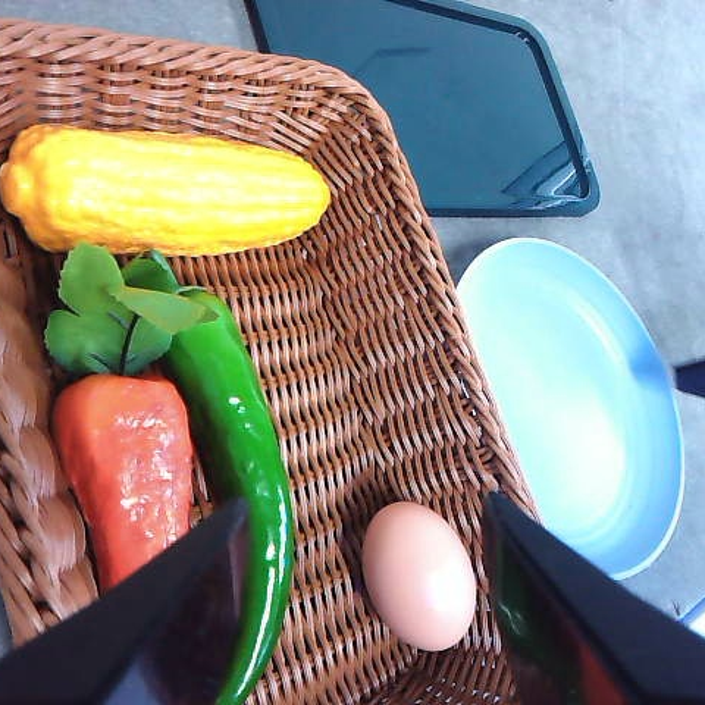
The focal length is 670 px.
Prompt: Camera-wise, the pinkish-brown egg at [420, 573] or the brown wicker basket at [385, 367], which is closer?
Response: The pinkish-brown egg

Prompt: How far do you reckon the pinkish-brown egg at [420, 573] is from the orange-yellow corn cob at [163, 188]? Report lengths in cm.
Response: Approx. 17 cm

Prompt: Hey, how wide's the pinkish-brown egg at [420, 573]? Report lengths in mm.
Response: Approx. 44 mm

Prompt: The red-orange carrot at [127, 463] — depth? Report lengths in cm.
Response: Approx. 21 cm

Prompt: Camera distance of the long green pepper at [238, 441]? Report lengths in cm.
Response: Approx. 24 cm

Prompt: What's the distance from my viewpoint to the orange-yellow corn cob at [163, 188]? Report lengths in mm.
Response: Approx. 239 mm

